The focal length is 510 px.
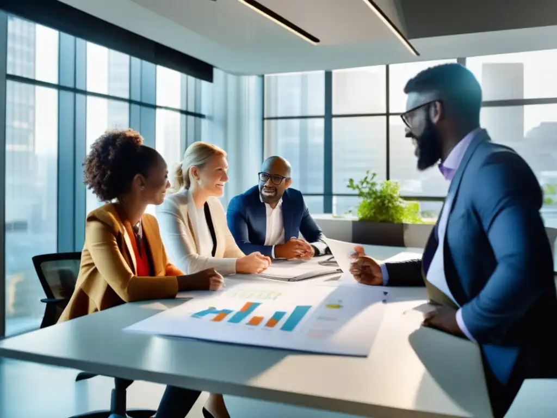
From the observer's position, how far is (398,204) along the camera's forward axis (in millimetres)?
4203

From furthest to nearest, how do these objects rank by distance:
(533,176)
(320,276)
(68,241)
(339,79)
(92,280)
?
(339,79)
(68,241)
(320,276)
(92,280)
(533,176)

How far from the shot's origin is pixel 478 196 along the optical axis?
123cm

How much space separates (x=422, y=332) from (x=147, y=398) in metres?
2.30

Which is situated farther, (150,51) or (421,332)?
(150,51)

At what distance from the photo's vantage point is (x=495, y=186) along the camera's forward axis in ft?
3.89

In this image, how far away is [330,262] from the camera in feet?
9.12

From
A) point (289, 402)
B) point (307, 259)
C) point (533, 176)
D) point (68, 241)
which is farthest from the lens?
point (68, 241)

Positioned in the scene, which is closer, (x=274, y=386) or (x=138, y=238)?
(x=274, y=386)

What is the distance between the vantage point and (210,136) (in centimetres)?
877

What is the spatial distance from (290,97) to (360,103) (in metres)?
1.34

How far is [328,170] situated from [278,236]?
20.2 feet

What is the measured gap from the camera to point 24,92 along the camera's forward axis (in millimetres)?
4812

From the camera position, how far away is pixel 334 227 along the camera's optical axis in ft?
14.4

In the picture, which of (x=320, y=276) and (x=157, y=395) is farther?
(x=157, y=395)

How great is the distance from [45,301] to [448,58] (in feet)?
21.9

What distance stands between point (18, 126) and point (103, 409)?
2951 mm

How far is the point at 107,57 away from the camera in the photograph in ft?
19.4

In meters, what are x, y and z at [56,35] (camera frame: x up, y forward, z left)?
(1.75, 5.15, 2.25)

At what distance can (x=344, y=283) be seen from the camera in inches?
80.7

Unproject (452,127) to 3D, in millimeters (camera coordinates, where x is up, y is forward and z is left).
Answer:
(231, 1442, -493)

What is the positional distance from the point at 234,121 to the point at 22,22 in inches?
186

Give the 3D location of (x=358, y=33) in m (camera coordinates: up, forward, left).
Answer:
(1.61, 4.66, -0.74)
